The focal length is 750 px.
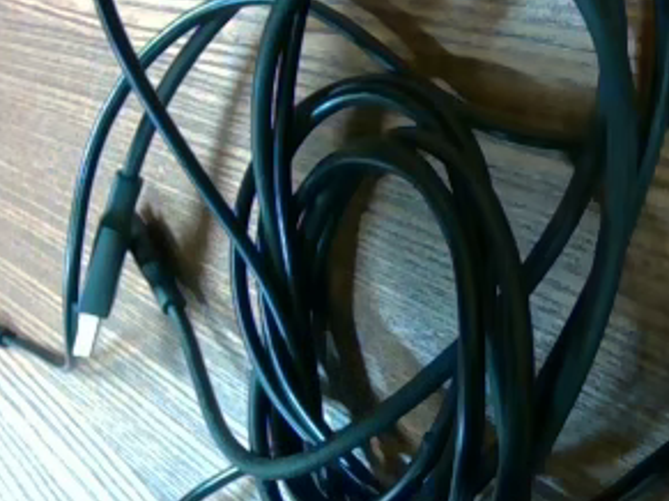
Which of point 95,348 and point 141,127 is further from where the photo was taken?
point 95,348

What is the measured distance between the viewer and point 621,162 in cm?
10.0

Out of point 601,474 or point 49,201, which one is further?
point 49,201

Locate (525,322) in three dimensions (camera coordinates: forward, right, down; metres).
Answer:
(0.106, 0.028, 0.011)

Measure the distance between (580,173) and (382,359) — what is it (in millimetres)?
59

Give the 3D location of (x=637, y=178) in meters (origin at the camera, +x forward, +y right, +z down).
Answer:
(0.104, 0.044, -0.011)

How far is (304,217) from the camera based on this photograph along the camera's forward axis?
15.7cm

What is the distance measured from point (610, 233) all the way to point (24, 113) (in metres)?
0.239

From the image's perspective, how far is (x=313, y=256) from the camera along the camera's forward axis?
0.158 meters

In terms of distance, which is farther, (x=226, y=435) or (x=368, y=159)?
(x=226, y=435)

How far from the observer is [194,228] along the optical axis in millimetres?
204

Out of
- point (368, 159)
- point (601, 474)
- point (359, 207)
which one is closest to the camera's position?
point (601, 474)

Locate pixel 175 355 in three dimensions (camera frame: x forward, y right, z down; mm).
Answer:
(211, -42, 29)

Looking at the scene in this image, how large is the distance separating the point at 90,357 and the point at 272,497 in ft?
0.374

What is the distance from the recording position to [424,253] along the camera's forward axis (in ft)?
0.471

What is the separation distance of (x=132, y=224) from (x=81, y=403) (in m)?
0.074

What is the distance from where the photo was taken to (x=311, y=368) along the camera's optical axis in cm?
15.3

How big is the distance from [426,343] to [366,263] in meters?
0.022

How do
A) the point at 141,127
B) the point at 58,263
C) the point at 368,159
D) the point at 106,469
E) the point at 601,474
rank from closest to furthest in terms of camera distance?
the point at 601,474, the point at 368,159, the point at 141,127, the point at 106,469, the point at 58,263

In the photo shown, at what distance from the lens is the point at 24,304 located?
0.937 feet

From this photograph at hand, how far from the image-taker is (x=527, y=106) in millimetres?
127

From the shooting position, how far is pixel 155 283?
208 mm

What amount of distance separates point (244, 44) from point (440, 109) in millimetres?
73
